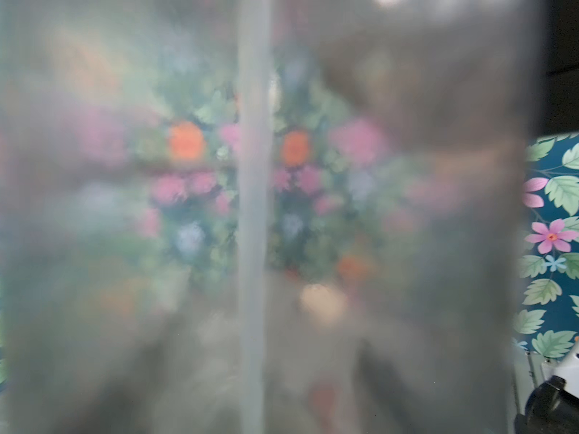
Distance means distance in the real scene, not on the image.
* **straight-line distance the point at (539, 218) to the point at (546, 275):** 122mm
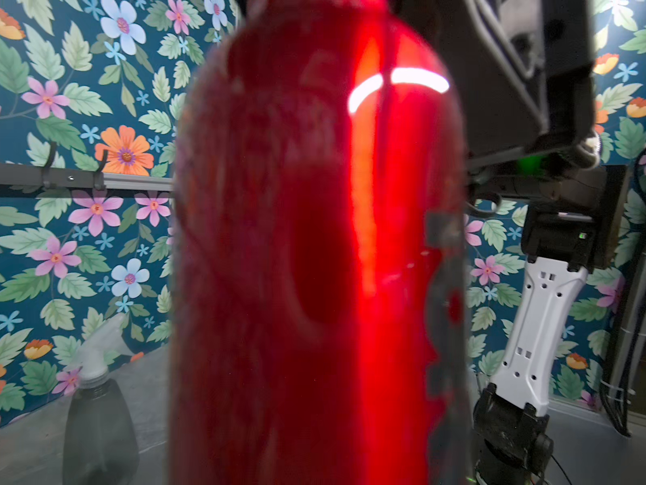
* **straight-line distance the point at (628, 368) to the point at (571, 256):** 434mm
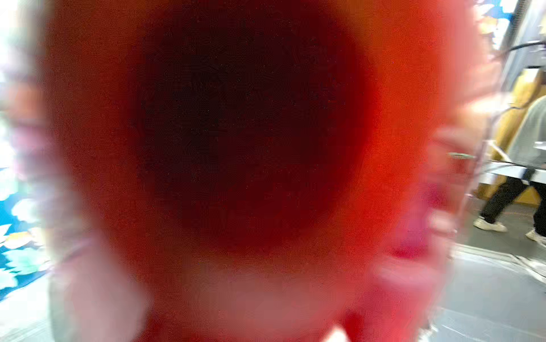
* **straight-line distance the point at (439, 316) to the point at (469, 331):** 50mm
